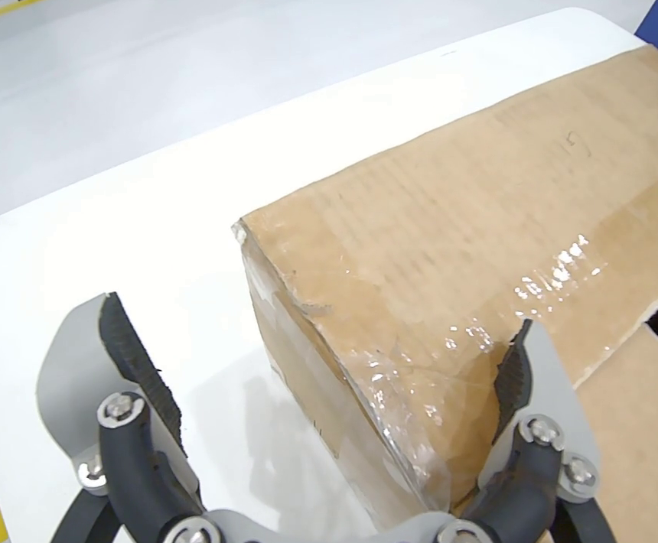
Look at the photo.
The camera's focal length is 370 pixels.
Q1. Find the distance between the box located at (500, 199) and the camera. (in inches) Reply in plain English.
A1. The estimated depth of the box located at (500, 199) from the camera is 6.4in.

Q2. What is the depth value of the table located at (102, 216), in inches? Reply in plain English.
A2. The table located at (102, 216) sits 13.2in from the camera.

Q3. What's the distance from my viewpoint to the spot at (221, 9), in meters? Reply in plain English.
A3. Looking through the camera, the spot at (221, 9) is about 1.910m away.

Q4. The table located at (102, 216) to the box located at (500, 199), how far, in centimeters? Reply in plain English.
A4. The distance separating the table located at (102, 216) and the box located at (500, 199) is roughly 33.3cm.

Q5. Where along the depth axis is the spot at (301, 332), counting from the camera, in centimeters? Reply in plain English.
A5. The spot at (301, 332) appears at a camera distance of 13.5cm.

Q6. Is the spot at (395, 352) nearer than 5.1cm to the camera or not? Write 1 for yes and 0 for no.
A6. 0

